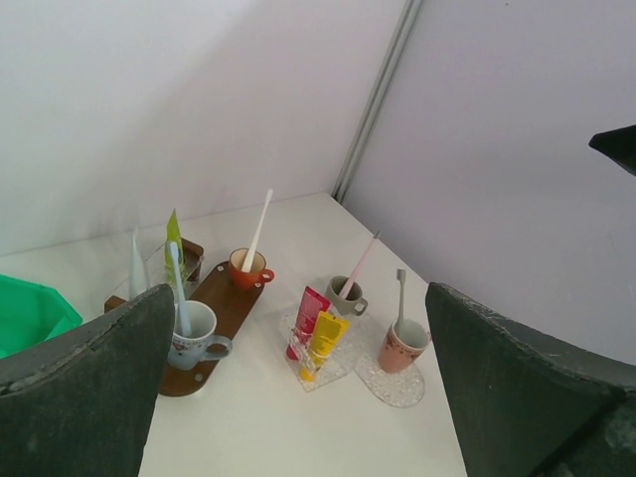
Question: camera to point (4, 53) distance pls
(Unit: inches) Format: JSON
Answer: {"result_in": 20.5}

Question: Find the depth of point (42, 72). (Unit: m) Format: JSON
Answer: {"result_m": 0.560}

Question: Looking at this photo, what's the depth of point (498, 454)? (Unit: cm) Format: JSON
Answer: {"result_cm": 9.6}

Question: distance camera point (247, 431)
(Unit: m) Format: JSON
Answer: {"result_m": 0.598}

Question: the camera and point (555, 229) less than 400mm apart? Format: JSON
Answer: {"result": false}

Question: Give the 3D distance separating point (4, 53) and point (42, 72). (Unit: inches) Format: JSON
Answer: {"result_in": 1.8}

